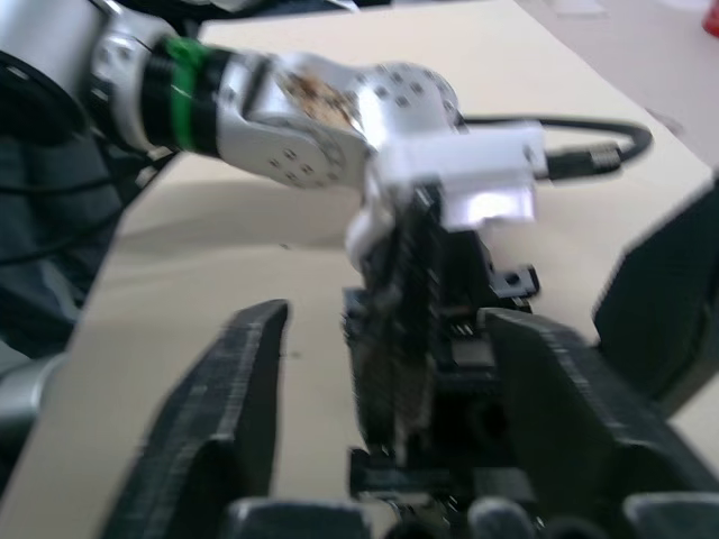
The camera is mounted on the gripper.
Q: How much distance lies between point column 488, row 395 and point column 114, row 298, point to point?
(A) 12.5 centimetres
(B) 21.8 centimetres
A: B
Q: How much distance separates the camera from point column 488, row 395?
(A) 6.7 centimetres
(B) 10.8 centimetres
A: B
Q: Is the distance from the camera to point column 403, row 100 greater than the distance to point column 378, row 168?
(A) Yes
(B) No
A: A
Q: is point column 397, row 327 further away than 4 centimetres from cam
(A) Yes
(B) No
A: A
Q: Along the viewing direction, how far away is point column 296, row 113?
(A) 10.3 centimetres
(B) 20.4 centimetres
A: B
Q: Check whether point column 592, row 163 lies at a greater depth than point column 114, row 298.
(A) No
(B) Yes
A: A
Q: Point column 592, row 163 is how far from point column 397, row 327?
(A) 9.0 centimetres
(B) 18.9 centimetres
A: A
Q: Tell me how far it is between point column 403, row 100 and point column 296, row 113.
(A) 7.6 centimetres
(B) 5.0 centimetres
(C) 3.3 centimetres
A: B
